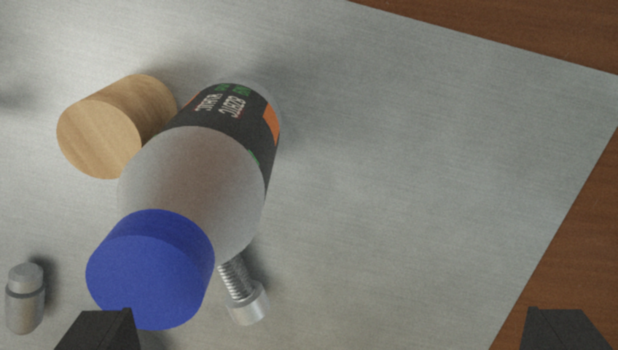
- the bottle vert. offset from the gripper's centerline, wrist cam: Up by 14 mm
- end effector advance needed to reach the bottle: 35 mm
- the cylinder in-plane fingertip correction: Left by 88 mm / up by 17 mm
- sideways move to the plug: Left by 178 mm
